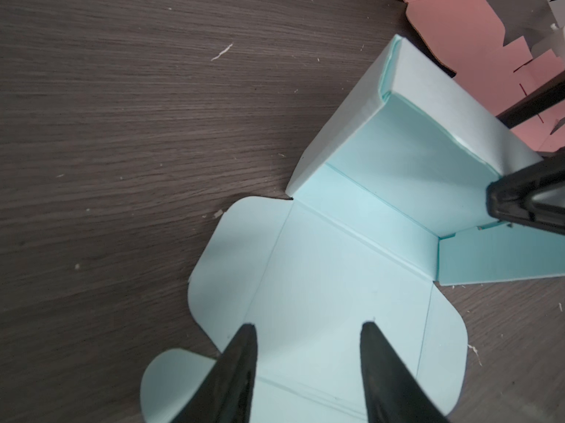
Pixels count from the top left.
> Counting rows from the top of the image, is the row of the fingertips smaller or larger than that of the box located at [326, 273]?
Larger
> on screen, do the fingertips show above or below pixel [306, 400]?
Above
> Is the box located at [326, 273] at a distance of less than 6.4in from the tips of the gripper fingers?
Yes
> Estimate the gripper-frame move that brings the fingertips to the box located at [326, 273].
Right: 0.6in, then down: 1.4in, then forward: 2.9in
